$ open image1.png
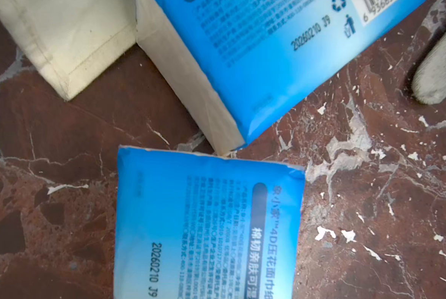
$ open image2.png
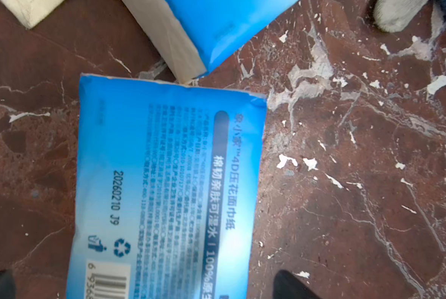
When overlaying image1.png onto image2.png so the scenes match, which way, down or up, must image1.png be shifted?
up
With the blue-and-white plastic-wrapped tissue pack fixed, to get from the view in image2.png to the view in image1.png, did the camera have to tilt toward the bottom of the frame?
no
